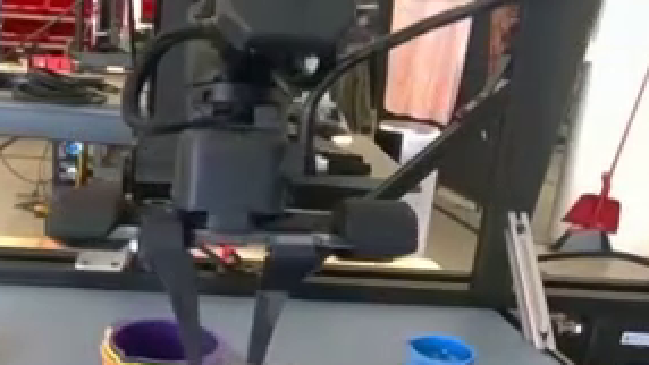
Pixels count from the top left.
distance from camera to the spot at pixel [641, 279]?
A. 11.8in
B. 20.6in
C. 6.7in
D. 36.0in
D
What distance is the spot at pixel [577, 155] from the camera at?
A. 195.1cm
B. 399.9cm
B
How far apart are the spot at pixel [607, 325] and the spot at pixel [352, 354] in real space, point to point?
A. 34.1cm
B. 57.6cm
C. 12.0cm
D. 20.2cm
A
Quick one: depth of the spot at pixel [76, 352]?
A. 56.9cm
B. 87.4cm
A
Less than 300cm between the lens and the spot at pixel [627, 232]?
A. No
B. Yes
A
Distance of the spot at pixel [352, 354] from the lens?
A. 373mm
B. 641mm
B
